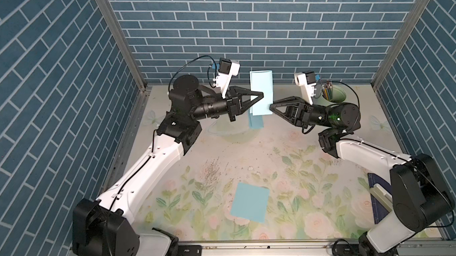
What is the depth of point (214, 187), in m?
0.90
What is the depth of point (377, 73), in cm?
122.4
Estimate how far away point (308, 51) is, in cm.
111.7
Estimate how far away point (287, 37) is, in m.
1.06
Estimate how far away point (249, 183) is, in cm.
91.0
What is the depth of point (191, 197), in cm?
87.5
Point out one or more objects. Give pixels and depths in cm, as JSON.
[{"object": "coloured pencils in cup", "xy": [326, 88], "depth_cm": 98.1}]
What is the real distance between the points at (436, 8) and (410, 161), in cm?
68.0
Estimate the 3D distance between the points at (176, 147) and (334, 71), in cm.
92.9
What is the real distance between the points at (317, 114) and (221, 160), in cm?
46.8
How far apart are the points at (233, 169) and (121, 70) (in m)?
0.66
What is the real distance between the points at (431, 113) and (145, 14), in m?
1.15
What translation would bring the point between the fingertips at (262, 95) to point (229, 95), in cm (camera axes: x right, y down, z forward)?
-8.1, 0.3, -5.8
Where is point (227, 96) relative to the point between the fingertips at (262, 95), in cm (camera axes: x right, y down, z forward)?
-8.5, 0.5, -6.3
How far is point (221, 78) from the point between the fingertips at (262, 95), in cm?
12.0
